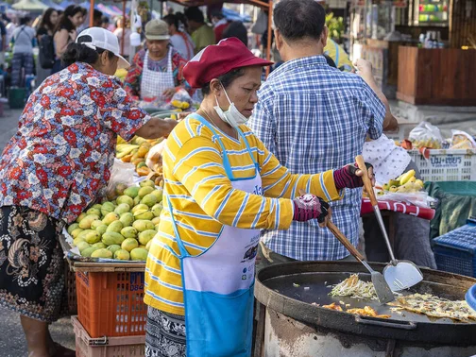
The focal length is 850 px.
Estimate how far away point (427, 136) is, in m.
7.545
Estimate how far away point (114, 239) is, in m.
4.895
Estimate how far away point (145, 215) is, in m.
5.219
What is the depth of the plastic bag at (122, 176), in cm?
572.3
